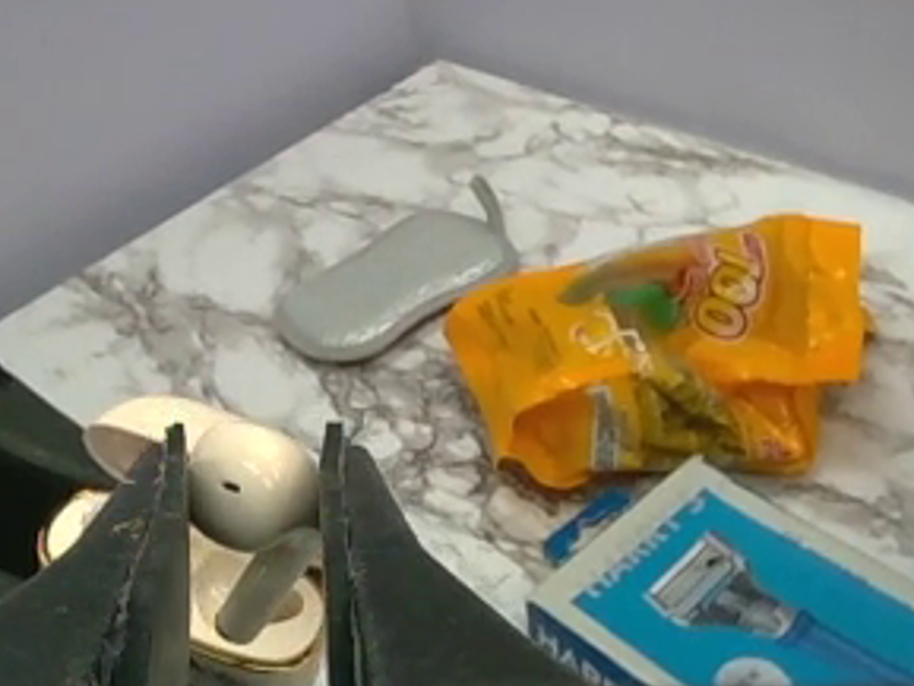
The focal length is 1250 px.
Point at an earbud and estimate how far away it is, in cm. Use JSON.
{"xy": [251, 475], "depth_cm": 14.8}
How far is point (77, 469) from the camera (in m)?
0.24
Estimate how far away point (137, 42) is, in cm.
86.8
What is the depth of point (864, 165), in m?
0.78
